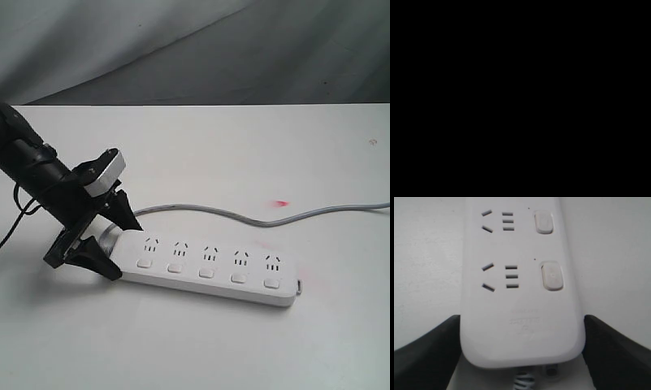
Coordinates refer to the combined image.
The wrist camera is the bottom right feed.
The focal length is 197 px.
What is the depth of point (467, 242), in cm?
13.1
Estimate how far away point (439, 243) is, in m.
0.15
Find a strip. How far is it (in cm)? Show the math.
Pixel: (519, 298)
Opposite edges: (462, 282), (574, 282)
Span in the image = 574 - 462 = 112 px
True span ≈ 7.1 cm
Distance = focal length · true span / span in the image = 197 · 7.1 / 112 = 12.5 cm
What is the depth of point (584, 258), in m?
0.17
